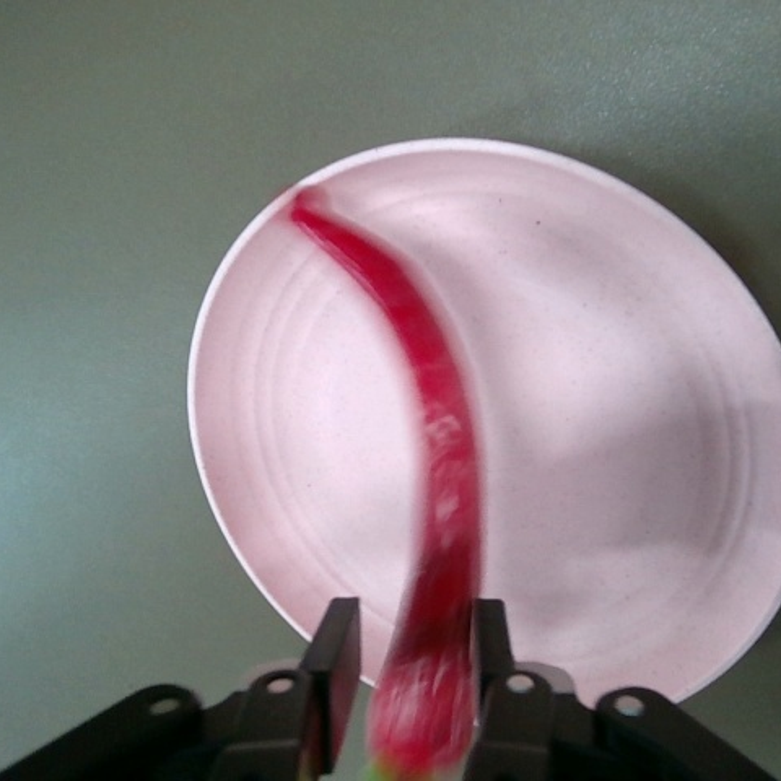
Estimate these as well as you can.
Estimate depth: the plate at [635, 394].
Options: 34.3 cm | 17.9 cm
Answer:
17.9 cm
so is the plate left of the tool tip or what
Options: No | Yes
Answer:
No
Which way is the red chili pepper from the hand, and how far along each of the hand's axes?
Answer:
Right by 0.3 cm; down by 0.9 cm; back by 1.7 cm
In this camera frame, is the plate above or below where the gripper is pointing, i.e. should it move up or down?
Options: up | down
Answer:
up
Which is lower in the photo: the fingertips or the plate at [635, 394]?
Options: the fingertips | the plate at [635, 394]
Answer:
the fingertips
